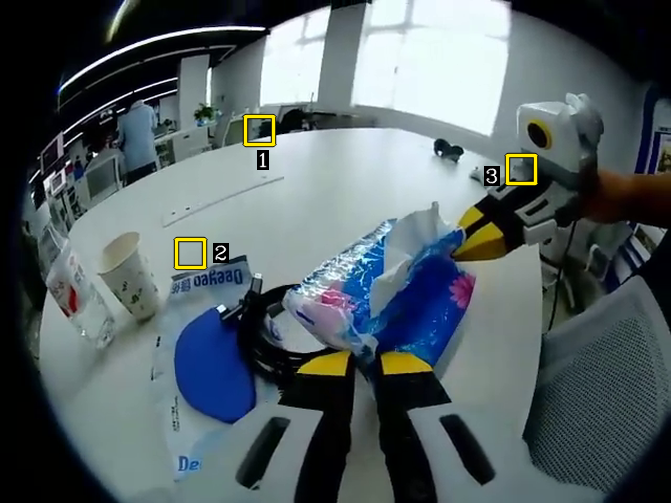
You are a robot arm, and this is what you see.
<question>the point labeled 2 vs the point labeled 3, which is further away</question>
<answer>The point labeled 2</answer>
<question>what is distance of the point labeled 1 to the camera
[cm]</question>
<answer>~224.2 cm</answer>
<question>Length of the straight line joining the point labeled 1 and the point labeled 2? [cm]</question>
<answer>~273.4 cm</answer>
